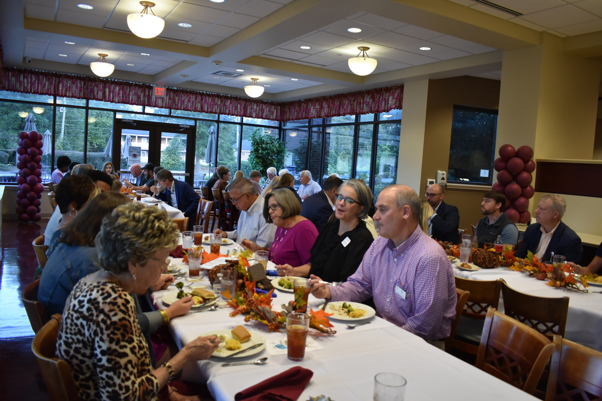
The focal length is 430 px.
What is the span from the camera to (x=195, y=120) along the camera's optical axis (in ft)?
37.6

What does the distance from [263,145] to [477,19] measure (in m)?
7.59

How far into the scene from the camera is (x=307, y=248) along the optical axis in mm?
3297

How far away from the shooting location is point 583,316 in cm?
258

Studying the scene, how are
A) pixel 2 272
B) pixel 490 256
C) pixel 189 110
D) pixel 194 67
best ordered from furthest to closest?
1. pixel 189 110
2. pixel 194 67
3. pixel 2 272
4. pixel 490 256

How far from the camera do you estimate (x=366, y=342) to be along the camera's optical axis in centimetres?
175

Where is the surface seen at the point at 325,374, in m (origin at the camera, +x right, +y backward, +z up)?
(0.08, -1.45, -0.59)

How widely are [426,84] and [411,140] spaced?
1063mm

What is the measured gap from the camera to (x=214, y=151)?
11.7m

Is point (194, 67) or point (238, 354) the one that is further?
point (194, 67)

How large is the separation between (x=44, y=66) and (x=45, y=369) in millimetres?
9850

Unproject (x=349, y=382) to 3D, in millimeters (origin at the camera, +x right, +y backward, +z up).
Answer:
(162, -1403, -602)

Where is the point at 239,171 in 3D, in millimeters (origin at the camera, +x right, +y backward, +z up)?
(-1351, -9352, 631)

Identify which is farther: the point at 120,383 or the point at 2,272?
the point at 2,272

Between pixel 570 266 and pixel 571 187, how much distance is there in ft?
10.1

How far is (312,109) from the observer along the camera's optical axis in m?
11.1

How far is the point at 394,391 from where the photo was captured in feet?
3.80

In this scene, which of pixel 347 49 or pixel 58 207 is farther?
pixel 347 49

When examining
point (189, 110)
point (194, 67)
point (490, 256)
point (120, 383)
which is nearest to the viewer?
point (120, 383)

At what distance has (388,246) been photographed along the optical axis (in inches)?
92.7

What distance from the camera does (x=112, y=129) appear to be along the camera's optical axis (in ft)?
34.3

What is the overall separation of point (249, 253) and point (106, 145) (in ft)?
29.6

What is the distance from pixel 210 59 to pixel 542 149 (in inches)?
217
